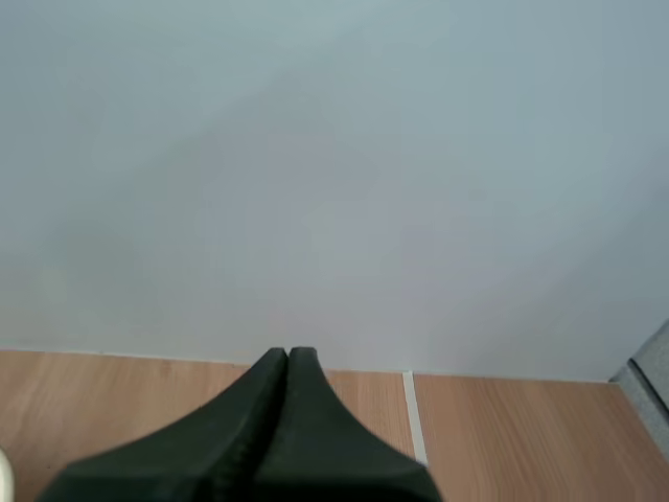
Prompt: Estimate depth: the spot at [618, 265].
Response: It's about 373 millimetres away.

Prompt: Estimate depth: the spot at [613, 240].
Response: 354 millimetres.

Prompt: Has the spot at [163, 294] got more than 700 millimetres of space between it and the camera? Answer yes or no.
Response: No.

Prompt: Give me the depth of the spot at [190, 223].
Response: The spot at [190, 223] sits about 336 millimetres away.

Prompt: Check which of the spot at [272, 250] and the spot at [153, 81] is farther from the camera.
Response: The spot at [272, 250] lies farther out.

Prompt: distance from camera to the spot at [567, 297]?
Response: Maybe 400 millimetres.

